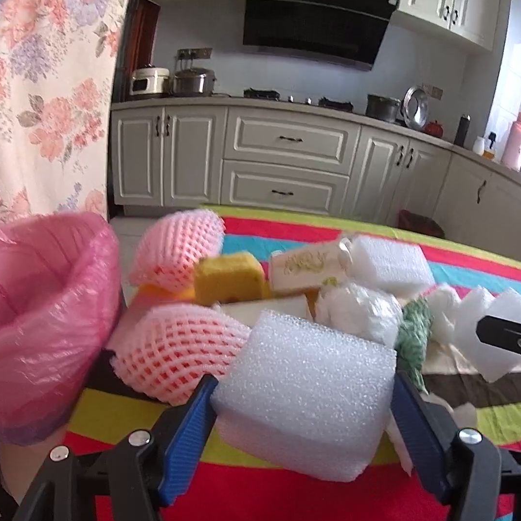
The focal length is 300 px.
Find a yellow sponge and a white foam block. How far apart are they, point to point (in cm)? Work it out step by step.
Yellow sponge: pixel (232, 278), depth ≈ 27.0 cm
White foam block: pixel (302, 401), depth ≈ 10.5 cm
Offset in the image plane ≈ 8.7 cm
Depth offset = 27.0 - 10.5 = 16.5 cm
Straight-line distance = √(offset in the image plane² + depth offset²) = √(8.7² + 16.5²) = 18.7 cm
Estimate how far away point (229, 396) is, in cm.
10.2
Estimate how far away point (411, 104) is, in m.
1.462
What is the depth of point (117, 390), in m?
0.200
